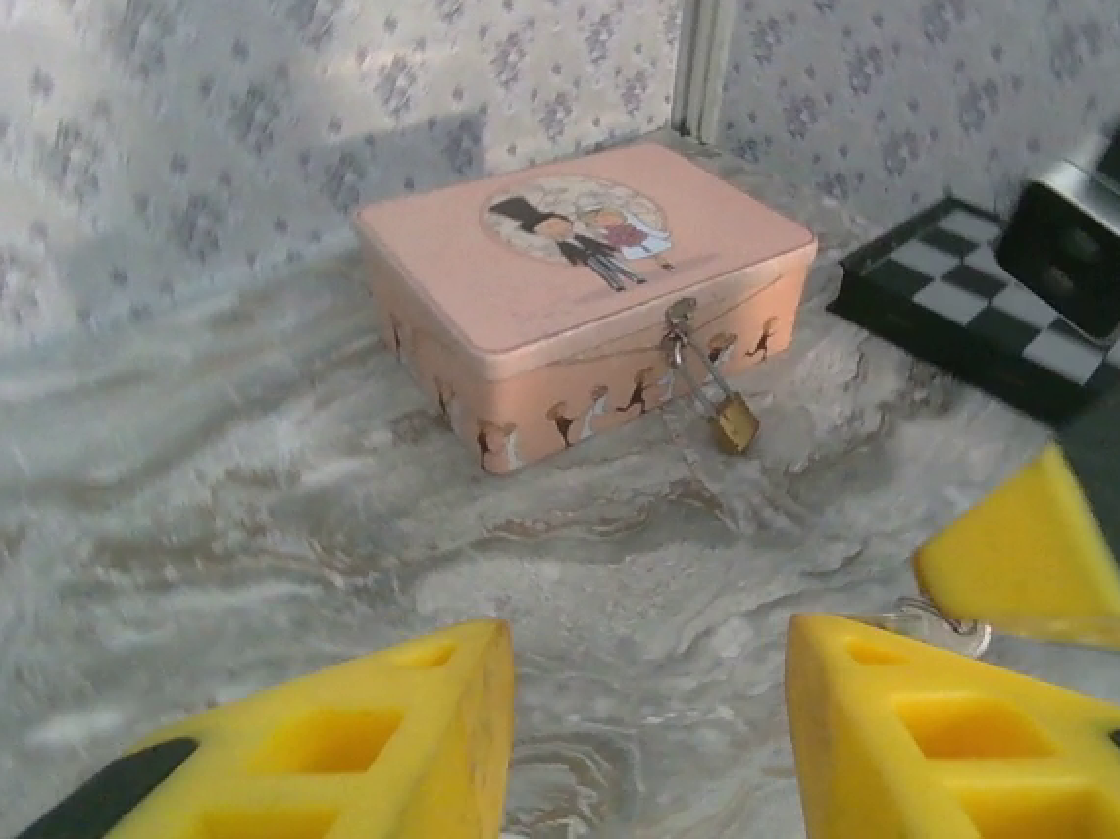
**Question:** If someone slid the pink picture tin located at column 583, row 283 over to the small brass padlock, would it travel up or down in the frame?
Options: down | up
**Answer:** down

**Question:** Tell me: right or left, which way does the small brass padlock have to move to be centred across the width of the photo?
Options: right | left
**Answer:** left

